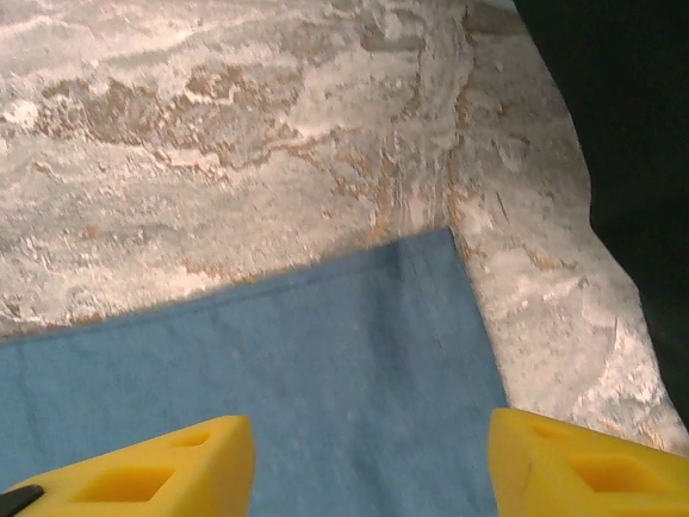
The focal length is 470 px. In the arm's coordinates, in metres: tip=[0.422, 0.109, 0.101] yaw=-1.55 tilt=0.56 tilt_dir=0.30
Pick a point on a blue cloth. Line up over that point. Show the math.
Blue cloth: pixel (357, 362)
Where the gripper would land: (407, 374)
Offset right in the picture: about -0.019 m
Offset up in the picture: about 0.003 m
Picture right, in the arm's axes = (cos(yaw), sin(yaw)) = (cos(-1.55), sin(-1.55)) = (0.021, -1.000)
Picture up, in the arm's axes = (-sin(yaw), cos(yaw)) = (1.000, 0.021)
Move = offset right * picture right + offset up * picture up = -0.019 * (0.021, -1.000) + 0.003 * (1.000, 0.021) = (0.003, 0.019) m
Target = tip + move = (0.422, 0.109) + (0.003, 0.019) = (0.425, 0.128) m
Length of the move = sqrt(0.003^2 + 0.019^2) = 0.019 m
Already lined up (within 0.02 m)? 0.019 < 0.02, so yes
